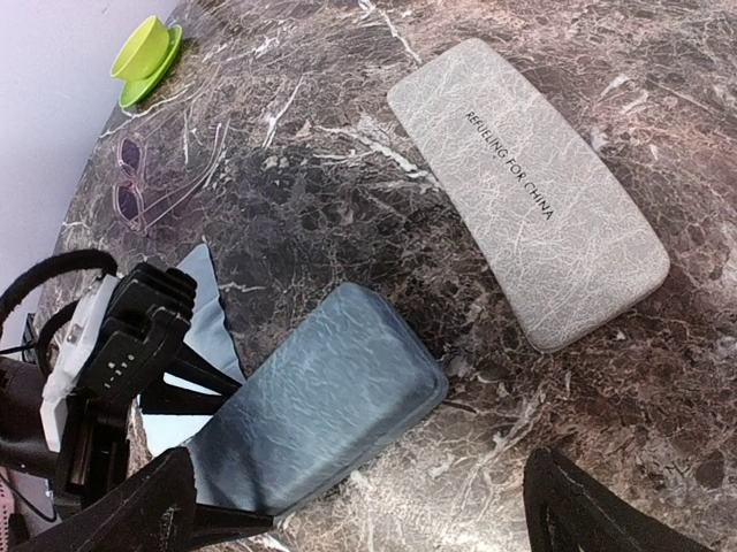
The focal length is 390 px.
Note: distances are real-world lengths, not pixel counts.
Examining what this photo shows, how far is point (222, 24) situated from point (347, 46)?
0.26 m

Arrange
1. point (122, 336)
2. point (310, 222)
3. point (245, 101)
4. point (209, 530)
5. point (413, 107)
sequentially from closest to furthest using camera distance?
point (122, 336), point (209, 530), point (413, 107), point (310, 222), point (245, 101)

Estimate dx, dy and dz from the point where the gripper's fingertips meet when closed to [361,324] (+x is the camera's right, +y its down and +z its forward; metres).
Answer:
(0.001, -0.031, 0.080)

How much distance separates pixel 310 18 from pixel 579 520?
405 mm

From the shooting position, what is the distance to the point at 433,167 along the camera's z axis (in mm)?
176

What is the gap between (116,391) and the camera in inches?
5.22

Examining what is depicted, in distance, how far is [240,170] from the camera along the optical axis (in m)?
0.30

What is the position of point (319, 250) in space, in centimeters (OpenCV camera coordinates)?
(-2.3, -1.6, 24.0)

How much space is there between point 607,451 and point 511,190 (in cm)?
12.2

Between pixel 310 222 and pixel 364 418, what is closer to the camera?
pixel 364 418

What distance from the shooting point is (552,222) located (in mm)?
143

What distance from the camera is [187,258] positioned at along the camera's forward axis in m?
0.31

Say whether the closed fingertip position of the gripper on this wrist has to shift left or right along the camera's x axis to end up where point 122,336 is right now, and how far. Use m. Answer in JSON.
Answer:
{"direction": "left", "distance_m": 0.074}

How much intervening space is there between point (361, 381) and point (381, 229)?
0.09 meters

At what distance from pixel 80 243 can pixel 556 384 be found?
584 mm

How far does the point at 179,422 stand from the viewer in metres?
0.27

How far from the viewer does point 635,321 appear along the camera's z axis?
0.475 ft

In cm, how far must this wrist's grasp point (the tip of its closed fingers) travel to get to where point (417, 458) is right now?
9.7

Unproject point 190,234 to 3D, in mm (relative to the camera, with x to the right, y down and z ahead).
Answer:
(-143, -37, 316)

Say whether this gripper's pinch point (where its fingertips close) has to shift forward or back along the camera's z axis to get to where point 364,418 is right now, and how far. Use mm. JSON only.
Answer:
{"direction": "forward", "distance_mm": 66}

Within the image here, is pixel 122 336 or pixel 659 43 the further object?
pixel 659 43

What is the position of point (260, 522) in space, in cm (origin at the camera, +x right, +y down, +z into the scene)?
(-4.7, 11.9, 16.1)

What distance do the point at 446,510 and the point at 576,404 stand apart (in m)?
0.08

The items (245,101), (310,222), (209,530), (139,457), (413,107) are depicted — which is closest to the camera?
(209,530)

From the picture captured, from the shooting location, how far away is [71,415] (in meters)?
0.13

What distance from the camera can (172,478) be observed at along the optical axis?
82 millimetres

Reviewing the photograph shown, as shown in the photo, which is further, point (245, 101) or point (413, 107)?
point (245, 101)
